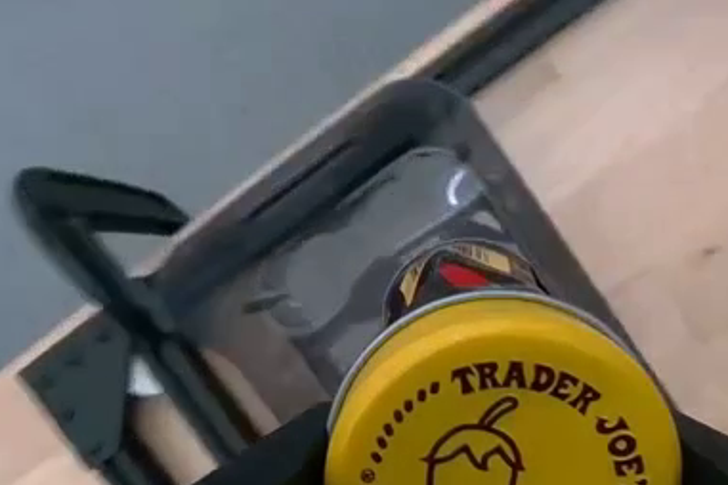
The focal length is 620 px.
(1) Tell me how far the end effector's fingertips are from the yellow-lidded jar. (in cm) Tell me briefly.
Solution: The gap is 3.1 centimetres.
